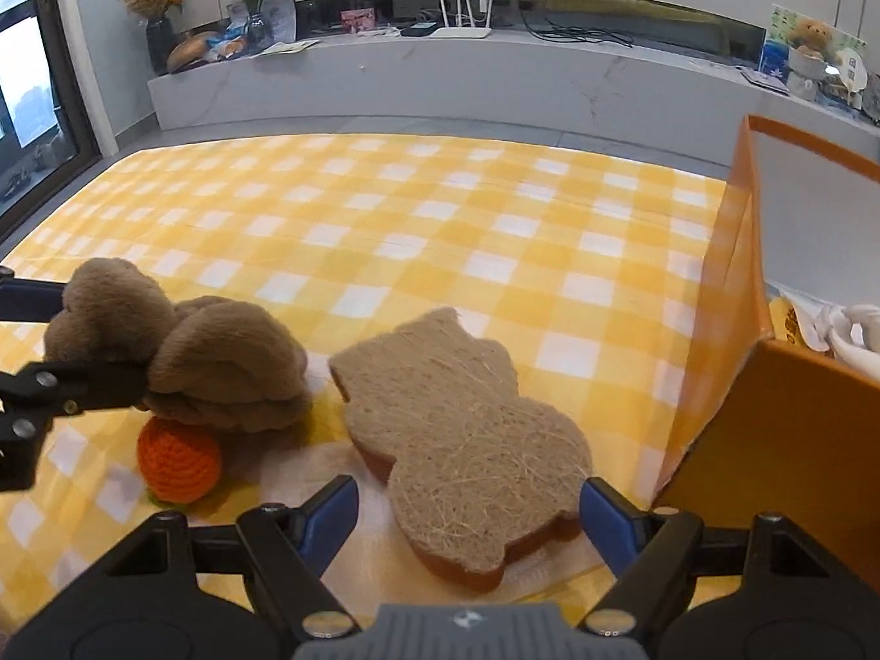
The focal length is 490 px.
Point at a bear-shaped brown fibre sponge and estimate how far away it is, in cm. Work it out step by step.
Position in the image: (466, 439)
Edge pixels: (386, 488), (528, 397)
Size in the image = √((528 − 386)² + (488 − 397)²) = 169 px
Real size ≈ 6.4 cm
Depth = focal length × real size / size in the image = 490 × 6.4 / 169 = 18.6 cm
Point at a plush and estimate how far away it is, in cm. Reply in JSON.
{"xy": [189, 356], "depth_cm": 14.6}
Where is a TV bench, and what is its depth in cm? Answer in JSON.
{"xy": [479, 73], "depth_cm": 138.5}
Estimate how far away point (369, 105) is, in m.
1.593
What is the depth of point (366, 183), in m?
0.380
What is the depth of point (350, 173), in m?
0.396
